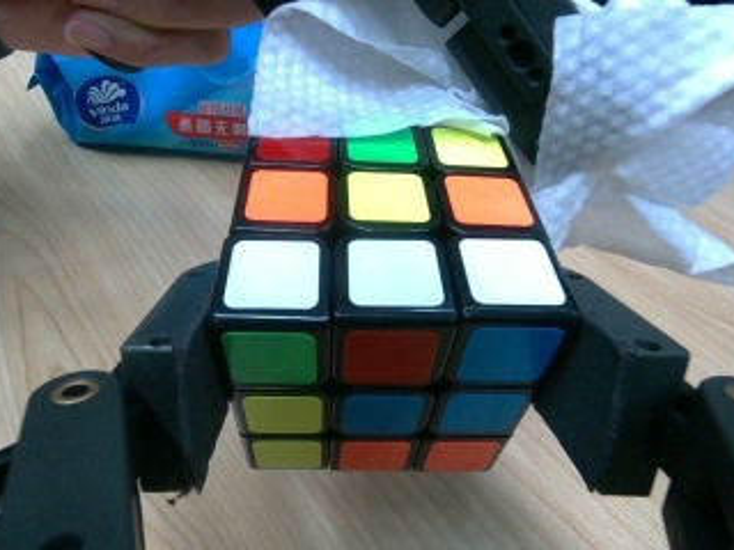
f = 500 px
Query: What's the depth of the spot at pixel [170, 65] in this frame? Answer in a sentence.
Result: The camera is separated from the spot at pixel [170, 65] by 14.6 cm.
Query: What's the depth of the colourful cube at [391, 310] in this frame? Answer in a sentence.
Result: The camera is separated from the colourful cube at [391, 310] by 7.3 cm.
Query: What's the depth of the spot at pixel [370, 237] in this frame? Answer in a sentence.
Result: The camera is separated from the spot at pixel [370, 237] by 8.2 cm.
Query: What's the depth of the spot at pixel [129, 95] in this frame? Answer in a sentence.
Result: The camera is separated from the spot at pixel [129, 95] by 25.4 cm.
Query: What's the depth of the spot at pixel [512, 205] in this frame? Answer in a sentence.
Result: The camera is separated from the spot at pixel [512, 205] by 8.8 cm.
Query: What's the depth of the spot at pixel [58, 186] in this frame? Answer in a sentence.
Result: The camera is separated from the spot at pixel [58, 186] by 24.7 cm.
